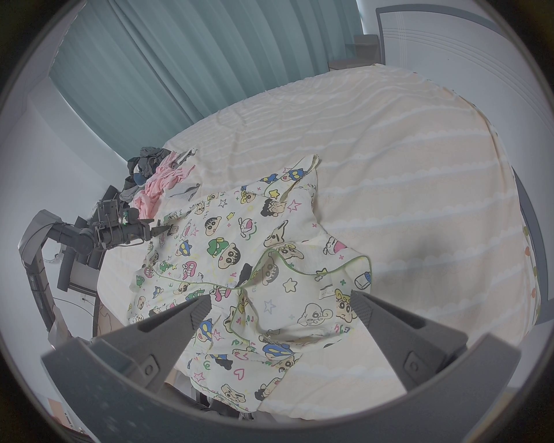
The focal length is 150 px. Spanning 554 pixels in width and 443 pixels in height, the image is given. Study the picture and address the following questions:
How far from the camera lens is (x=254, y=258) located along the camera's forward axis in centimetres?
25.4

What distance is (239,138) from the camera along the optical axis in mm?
541

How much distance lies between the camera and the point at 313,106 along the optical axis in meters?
0.480

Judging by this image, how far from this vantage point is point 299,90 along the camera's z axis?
0.629 m

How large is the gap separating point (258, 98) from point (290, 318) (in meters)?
1.103

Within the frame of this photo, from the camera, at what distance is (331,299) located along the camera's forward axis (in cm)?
20.0

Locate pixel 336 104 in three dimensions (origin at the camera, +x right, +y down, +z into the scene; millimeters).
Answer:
(212, -413, 422)

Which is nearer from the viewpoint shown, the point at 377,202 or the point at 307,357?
the point at 307,357

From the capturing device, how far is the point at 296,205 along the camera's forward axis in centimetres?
24.7

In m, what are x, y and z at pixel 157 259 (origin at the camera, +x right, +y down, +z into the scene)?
(-0.376, 0.120, 0.385)

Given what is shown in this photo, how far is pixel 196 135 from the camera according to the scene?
829mm

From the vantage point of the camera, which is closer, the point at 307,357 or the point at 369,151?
the point at 307,357

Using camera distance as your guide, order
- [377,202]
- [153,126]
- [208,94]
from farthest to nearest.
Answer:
[153,126], [208,94], [377,202]

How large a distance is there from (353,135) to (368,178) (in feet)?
0.504

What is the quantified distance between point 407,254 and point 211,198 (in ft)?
1.453

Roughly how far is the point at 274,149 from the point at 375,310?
0.444 m

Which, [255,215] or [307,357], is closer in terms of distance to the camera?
[307,357]

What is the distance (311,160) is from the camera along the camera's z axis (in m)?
0.321

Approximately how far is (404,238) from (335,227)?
0.117m

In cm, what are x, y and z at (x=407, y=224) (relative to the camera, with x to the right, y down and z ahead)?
(21.3, 0.5, 19.5)

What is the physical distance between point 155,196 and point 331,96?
0.864m

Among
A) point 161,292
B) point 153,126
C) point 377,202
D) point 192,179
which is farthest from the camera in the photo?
point 153,126

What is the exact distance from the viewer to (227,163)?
46.5cm
